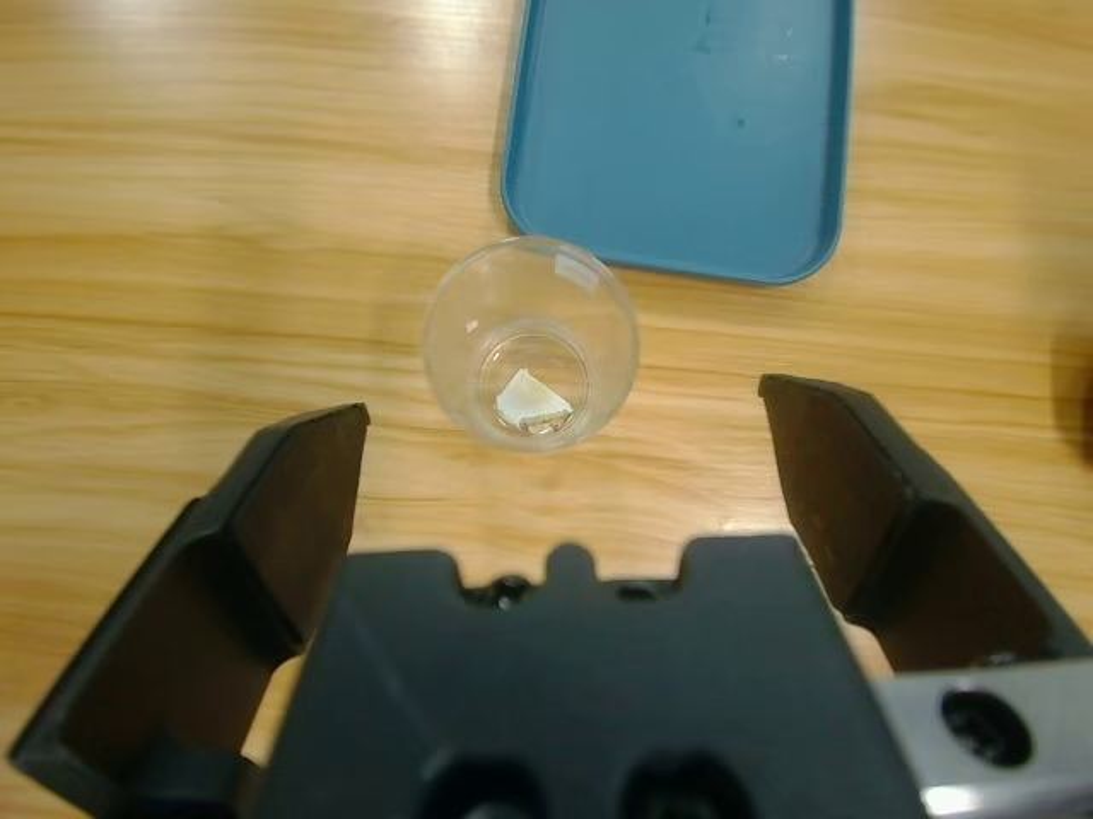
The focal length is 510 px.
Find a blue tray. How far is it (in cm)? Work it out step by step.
Location: (677, 127)
Edge pixels: (510, 122), (845, 144)
Span in pixels = sqrt((845 - 510)^2 + (144 - 122)^2) = 336 px
Actual span ≈ 17.1 cm
Depth = focal length * actual span / span in pixels = 510 * 17.1 / 336 = 26.0 cm
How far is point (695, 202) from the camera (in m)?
0.256
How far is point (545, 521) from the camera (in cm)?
24.1
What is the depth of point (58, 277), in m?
0.240
